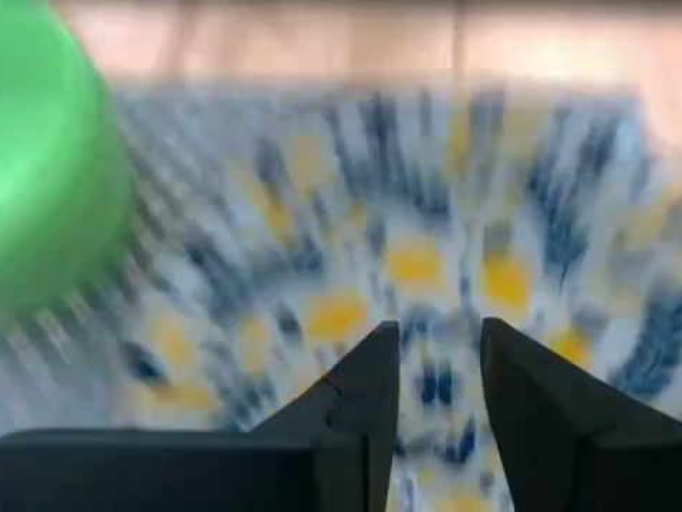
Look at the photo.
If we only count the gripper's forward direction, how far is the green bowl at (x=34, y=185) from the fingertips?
3.3 cm
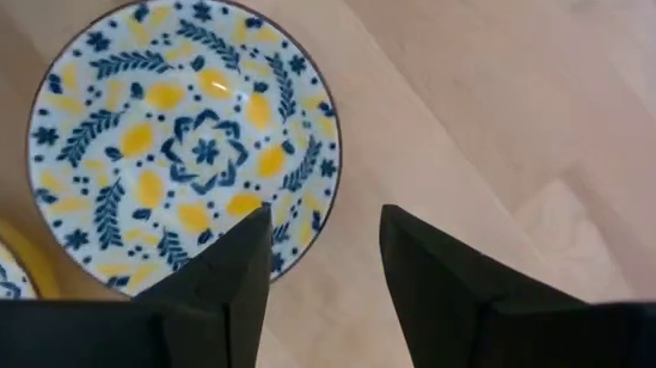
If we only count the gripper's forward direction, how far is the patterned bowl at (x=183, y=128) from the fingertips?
8.8 cm
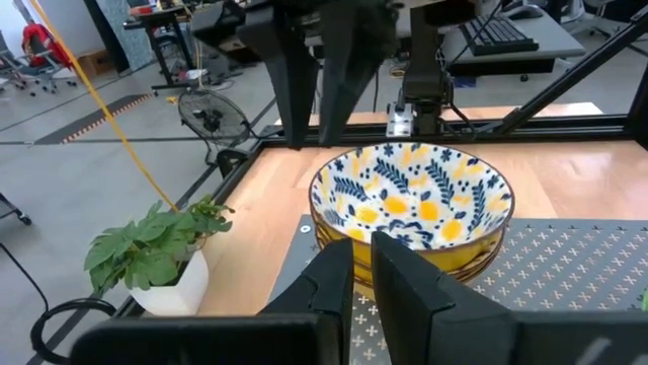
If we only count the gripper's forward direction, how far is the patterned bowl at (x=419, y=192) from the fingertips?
13.3 cm
